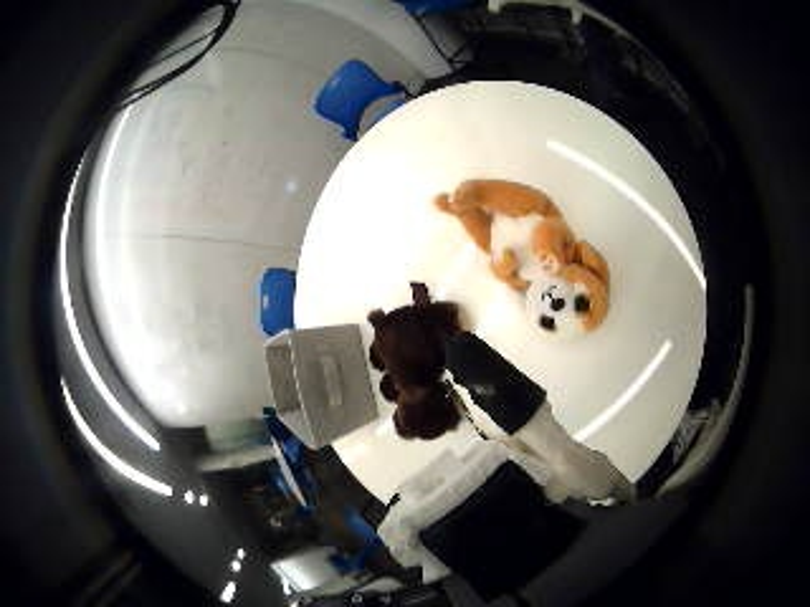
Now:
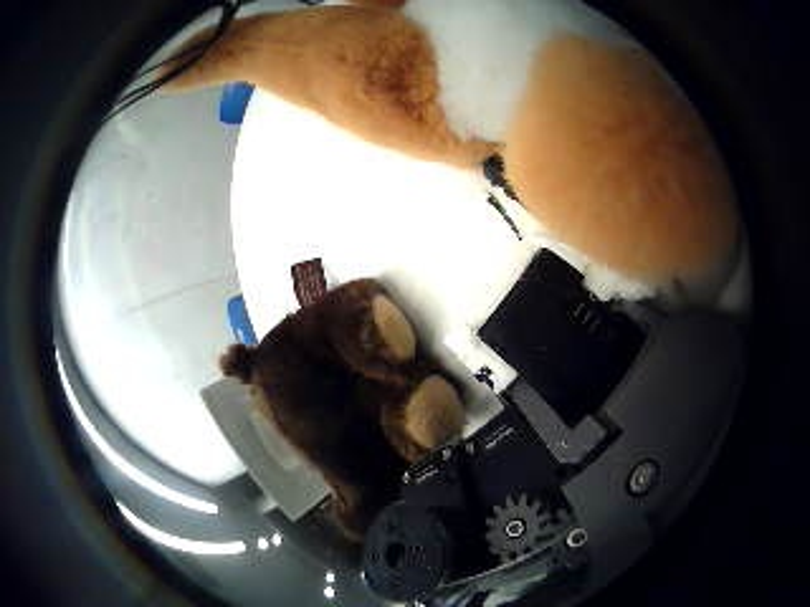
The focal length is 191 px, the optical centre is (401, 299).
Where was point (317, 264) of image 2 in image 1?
[424, 287]
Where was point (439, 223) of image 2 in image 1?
[488, 294]
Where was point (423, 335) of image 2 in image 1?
[469, 330]
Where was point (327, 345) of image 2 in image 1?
[432, 322]
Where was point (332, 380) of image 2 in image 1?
[429, 337]
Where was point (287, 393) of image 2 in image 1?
[407, 338]
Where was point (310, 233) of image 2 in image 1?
[422, 269]
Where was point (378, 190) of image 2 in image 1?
[470, 272]
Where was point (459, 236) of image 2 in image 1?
[493, 300]
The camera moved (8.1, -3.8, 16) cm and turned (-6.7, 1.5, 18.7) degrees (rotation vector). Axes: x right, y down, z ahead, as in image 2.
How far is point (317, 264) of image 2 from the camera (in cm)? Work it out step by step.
In image 1: (424, 287)
Lens distortion: small
With the camera's turn undone = (424, 287) rotated by (6.7, -1.5, -18.7) degrees = (411, 259)
Parallax in x = 411 - 317 = 94 px
Pixels from centre = 411 - 401 = 10 px
Depth = (focal length · move right - pixels from centre · move ahead) / parallax = (191 · 8.1 - 10 · 16) / 94 = (1547.1 - 160) / 94 = 1387.1 / 94 = 14.8 cm
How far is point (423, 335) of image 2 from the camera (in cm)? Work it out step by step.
In image 1: (469, 330)
Lens distortion: small
With the camera's turn undone = (469, 330) rotated by (6.7, -1.5, -18.7) degrees = (466, 285)
Parallax in y = 285 - 335 = -50 px
Pixels from centre = 285 - 299 = -14 px
Depth = (focal length · move down - pixels from centre · move ahead) / parallax = (191 · (-3.8) - (-14) · 16) / (-50) = (-725.8 - (-224)) / (-50) = -501.8 / (-50) = 10.0 cm
